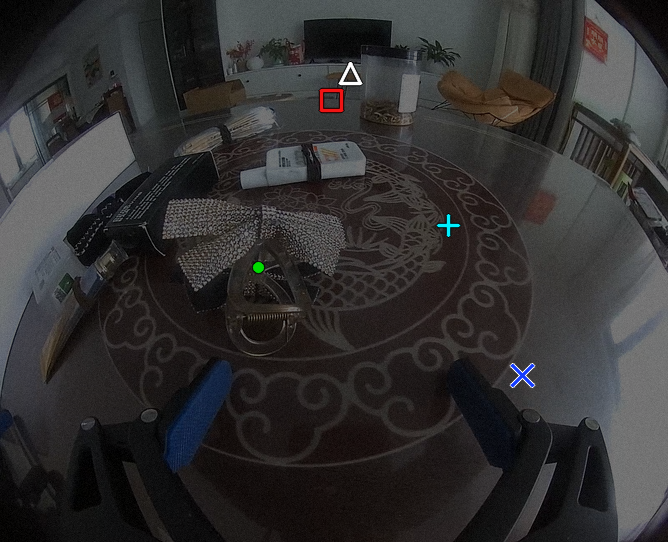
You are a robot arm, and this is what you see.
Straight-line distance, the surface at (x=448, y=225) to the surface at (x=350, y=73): 2573 millimetres.
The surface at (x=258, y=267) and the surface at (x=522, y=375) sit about 148 millimetres from each other.
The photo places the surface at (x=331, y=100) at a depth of 398 millimetres.
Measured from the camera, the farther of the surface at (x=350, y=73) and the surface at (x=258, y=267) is the surface at (x=350, y=73).
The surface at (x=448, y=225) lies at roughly 176 millimetres from the camera.
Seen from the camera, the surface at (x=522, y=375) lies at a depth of 109 millimetres.
